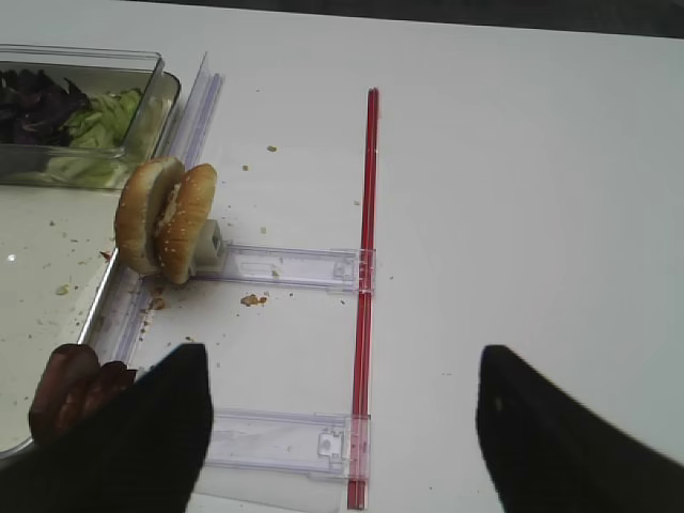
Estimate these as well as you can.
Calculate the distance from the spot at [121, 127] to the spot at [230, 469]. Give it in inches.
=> approx 12.3 in
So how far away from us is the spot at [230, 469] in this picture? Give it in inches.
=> 12.6 in.
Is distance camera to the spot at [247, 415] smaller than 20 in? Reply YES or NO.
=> YES
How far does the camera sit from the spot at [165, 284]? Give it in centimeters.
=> It's 39.6 cm away.
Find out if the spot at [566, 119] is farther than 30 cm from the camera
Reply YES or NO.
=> YES
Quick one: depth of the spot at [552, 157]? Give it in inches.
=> Depth: 19.6 in.
